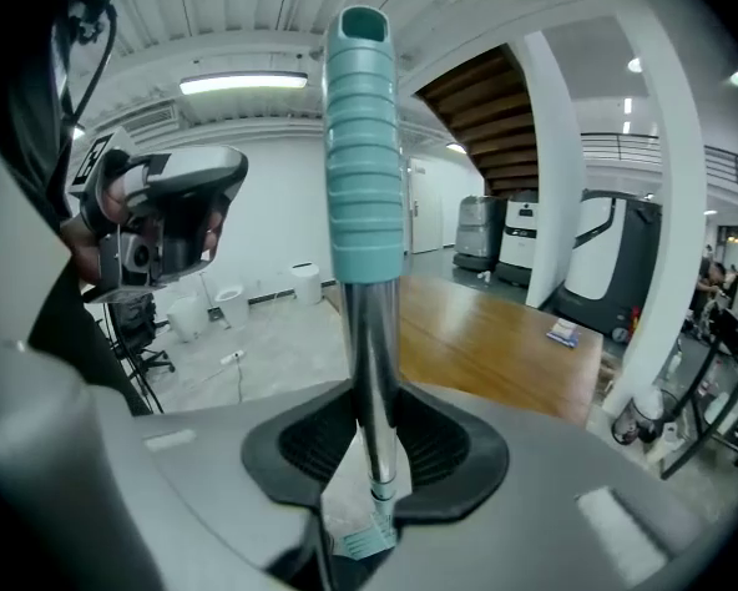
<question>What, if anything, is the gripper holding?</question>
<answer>The gripper is holding the metal shaft of a tool with a ribbed teal handle.</answer>
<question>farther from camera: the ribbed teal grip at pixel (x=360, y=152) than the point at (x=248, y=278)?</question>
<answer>nope</answer>
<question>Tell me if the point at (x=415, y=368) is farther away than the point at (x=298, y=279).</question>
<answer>nope</answer>
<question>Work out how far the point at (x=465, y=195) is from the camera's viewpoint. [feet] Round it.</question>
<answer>13 feet</answer>
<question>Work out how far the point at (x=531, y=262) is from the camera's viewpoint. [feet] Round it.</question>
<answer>5 feet</answer>
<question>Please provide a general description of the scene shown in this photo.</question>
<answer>The photo is a wide-angle view of a bright indoor space with white walls, a wooden table and several large machines standing near a staircase. In the foreground, a gripper holds a tool with a ribbed teal handle and a metal shaft. On the left, a hand holds another device, and white toilet-like fixtures stand along the far wall.</answer>
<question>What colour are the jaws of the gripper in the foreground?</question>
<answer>Black</answer>
